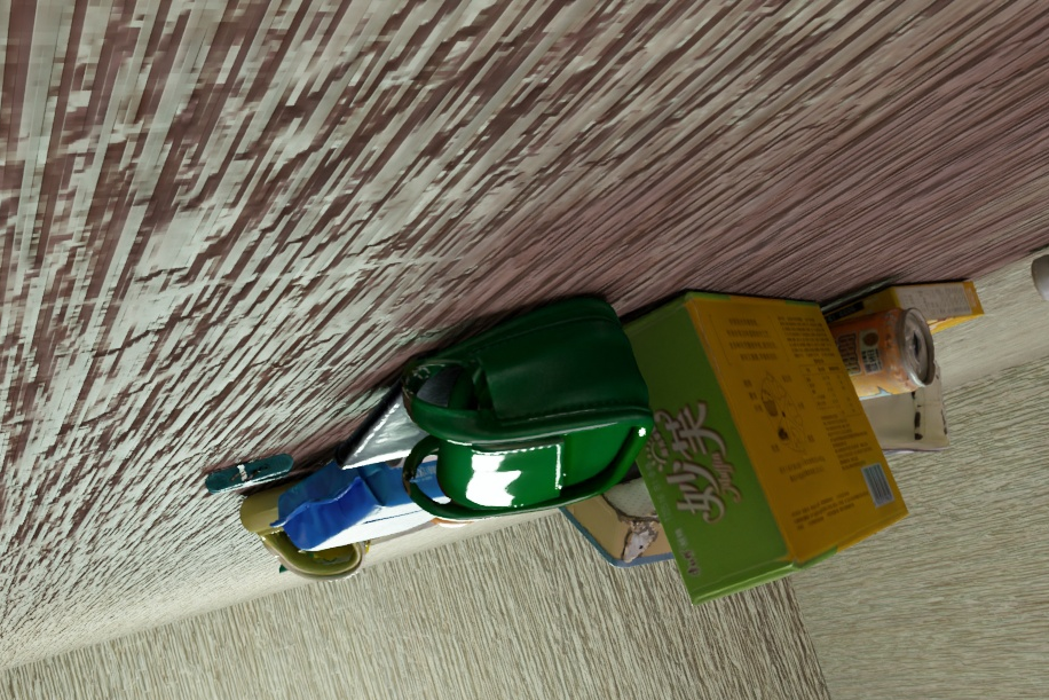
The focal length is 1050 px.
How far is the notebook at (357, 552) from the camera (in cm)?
103.4
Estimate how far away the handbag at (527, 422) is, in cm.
52.3
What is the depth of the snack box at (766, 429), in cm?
63.2
